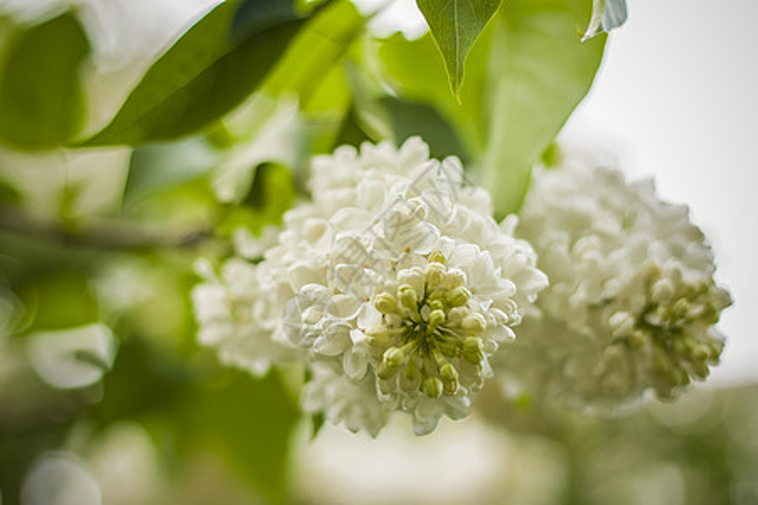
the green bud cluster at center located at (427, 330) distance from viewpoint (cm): 25.2
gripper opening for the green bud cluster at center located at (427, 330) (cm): 3.5
